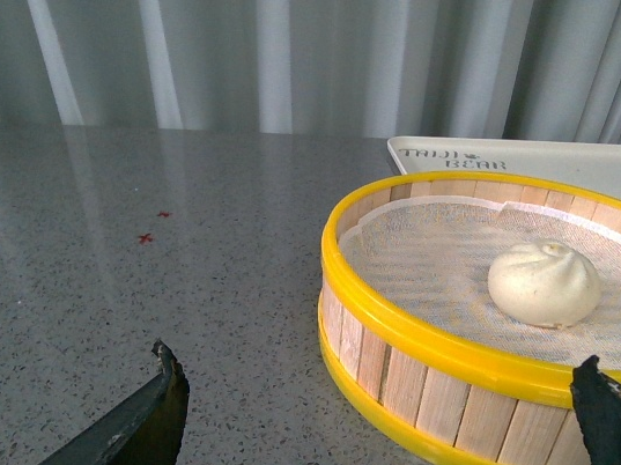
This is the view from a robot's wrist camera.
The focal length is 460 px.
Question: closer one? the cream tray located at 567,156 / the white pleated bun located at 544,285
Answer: The white pleated bun.

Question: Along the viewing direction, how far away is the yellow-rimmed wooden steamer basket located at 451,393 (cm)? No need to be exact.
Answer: 19 cm.

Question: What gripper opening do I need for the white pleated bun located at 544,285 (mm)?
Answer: 58 mm.

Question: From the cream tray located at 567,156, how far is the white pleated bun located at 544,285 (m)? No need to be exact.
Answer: 0.50 m.

